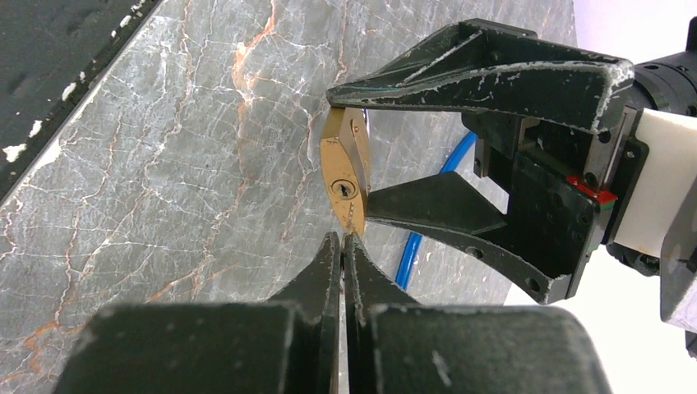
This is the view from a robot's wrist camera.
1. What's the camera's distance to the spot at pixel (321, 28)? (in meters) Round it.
0.24
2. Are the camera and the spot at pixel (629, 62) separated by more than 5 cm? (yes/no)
Yes
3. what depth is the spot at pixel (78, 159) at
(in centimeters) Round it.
16
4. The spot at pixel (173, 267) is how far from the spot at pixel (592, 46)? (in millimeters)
852
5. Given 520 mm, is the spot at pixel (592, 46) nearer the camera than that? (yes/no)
No
